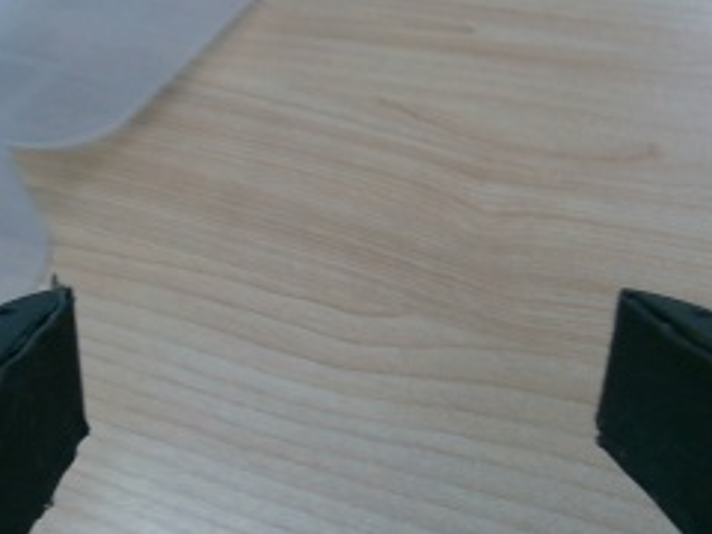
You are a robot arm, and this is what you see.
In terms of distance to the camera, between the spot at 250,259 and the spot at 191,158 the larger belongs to the spot at 191,158.
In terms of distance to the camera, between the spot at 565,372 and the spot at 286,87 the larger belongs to the spot at 286,87.
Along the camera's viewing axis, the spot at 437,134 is 23.7cm out.
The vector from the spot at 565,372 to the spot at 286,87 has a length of 15.2cm.
